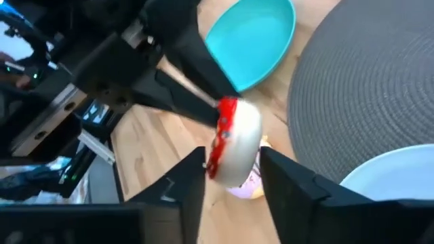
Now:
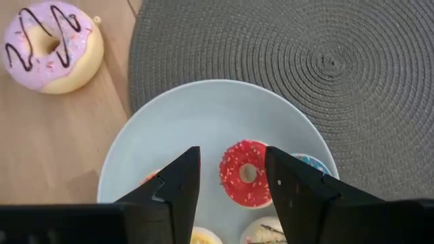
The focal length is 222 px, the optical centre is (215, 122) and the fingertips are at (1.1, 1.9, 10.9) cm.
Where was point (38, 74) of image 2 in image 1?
[247, 187]
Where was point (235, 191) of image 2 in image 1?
out of view
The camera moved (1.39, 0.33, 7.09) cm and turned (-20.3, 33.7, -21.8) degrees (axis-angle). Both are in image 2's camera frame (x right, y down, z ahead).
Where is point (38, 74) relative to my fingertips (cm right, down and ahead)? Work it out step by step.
Same point in image 1: (247, 187)
Lens distortion: small
Corrected for the turn = (247, 187) rotated by (20.3, -33.7, 21.8) degrees = (99, 90)
Parallax in x = 99 - 38 = 61 px
Pixels from centre = 99 - 215 = -116 px
Depth = (focal length * move right - pixels from centre * move ahead) / parallax = (222 * 1.39 - (-116) * 7.09) / 61 = (308.58 - (-822.44)) / 61 = 1131.02 / 61 = 18.5 cm
Right of the camera: about -15.0 cm
Down from the camera: about -4.0 cm
Offset = (right, down, depth) - fingertips = (-15.0, -4.0, 18.5) - (1.1, 1.9, 10.9) = (-16.1, -5.9, 7.6) cm
Between the fingers? no
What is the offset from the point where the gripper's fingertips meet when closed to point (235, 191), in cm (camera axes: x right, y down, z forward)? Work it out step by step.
Same point in image 1: out of view, so can't triangulate
Depth by eye: about 15.8 cm
Right of the camera = (x - centre x) * depth / focal length = (235 - 215) * 15.8 / 222 = 1.4 cm
Down from the camera = (y - centre y) * depth / focal length = (191 - 122) * 15.8 / 222 = 4.9 cm
Offset = (right, down, depth) - fingertips = (1.4, 4.9, 15.8) - (1.1, 1.9, 10.9) = (0.3, 3.0, 4.9) cm
Between the fingers? no
